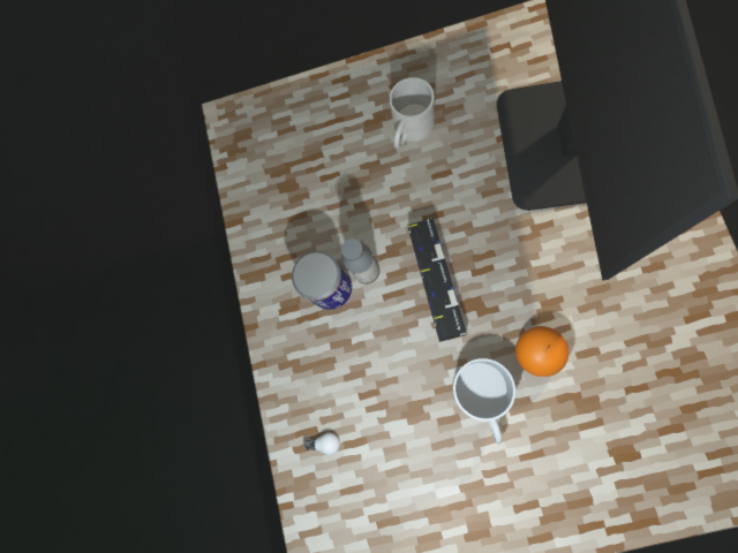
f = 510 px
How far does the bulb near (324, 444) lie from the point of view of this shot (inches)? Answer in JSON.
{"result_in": 30.3}
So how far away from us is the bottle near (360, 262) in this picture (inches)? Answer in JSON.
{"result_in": 28.7}
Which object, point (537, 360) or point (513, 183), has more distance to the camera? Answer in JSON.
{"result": "point (513, 183)"}
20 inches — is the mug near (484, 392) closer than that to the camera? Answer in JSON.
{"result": false}
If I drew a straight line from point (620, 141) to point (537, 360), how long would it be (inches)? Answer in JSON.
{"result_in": 12.3}
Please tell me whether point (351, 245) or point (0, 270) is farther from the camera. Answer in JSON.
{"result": "point (0, 270)"}
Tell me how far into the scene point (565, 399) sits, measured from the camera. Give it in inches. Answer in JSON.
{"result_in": 30.1}
